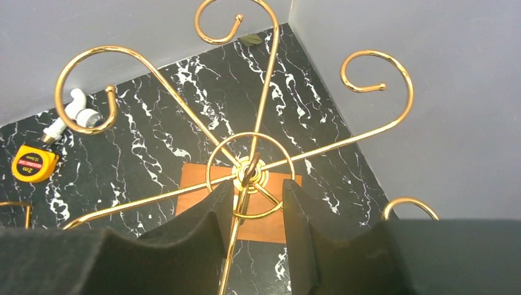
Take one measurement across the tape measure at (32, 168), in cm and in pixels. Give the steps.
Actual size ≈ 5.5 cm
Edges: (29, 182), (38, 149)
Apparent size = √((38 - 29)² + (182 - 149)²) = 34 px
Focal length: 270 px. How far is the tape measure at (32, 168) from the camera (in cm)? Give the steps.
Distance from the camera = focal length · actual size / apparent size = 270 · 5.5 / 34 = 43.7 cm
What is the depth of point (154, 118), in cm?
50.0
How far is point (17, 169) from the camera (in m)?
0.43
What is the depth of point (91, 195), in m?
0.46
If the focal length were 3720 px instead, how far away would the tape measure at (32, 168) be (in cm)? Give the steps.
Distance from the camera = focal length · actual size / apparent size = 3720 · 5.5 / 34 = 601.8 cm
